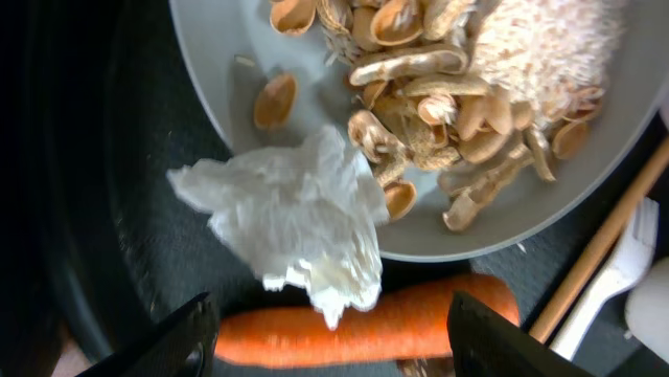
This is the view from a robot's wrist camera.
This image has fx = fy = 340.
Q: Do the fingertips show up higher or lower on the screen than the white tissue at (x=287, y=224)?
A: Lower
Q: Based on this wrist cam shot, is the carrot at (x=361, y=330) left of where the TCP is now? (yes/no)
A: No
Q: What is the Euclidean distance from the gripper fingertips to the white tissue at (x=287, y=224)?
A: 2.7 centimetres
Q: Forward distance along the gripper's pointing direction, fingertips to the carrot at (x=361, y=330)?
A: 2.6 centimetres
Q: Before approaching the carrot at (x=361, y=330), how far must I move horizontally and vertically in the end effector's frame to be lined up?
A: Right by 1.1 centimetres and down by 3.8 centimetres
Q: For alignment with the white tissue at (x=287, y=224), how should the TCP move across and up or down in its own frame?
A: Left by 1.2 centimetres and up by 2.2 centimetres
